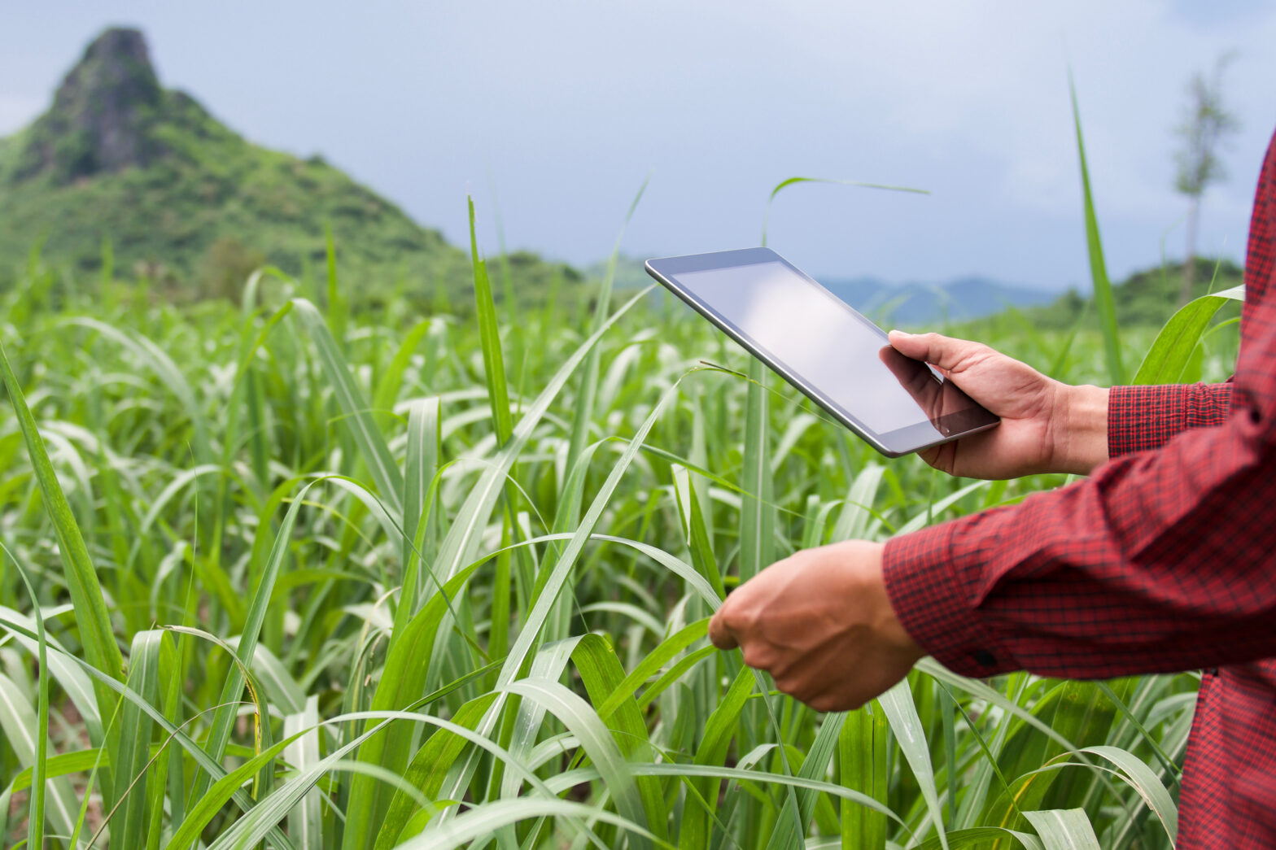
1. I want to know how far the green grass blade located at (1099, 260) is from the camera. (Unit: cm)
99.9 centimetres
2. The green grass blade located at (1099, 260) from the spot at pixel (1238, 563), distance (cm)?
62.2 centimetres
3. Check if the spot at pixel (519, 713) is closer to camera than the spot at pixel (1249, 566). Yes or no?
No
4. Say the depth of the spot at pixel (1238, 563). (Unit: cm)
46.2 centimetres
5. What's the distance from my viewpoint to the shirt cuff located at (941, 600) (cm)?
52.2 centimetres
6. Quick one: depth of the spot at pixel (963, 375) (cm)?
88.0 centimetres
